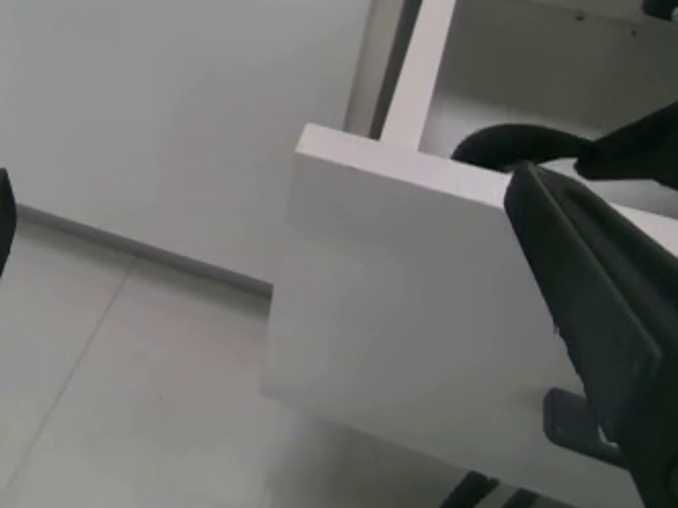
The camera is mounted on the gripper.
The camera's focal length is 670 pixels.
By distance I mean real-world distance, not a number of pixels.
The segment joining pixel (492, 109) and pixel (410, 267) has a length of 0.305 m.
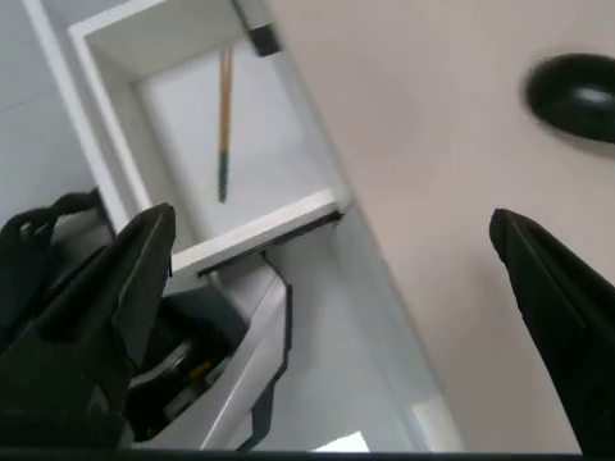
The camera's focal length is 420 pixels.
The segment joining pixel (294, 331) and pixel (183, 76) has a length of 0.626 m.
